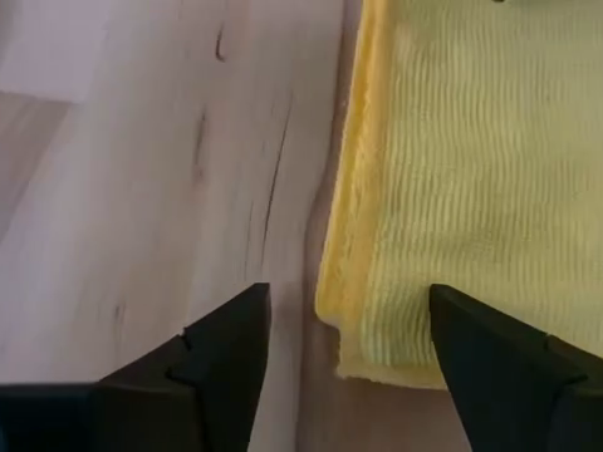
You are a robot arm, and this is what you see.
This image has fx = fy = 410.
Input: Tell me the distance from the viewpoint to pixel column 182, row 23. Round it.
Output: 0.13 metres.
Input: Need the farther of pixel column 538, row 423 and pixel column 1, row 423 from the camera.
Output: Pixel column 538, row 423.
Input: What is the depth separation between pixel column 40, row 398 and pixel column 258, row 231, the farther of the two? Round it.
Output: 0.08 metres.
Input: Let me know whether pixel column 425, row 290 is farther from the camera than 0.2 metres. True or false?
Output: False.
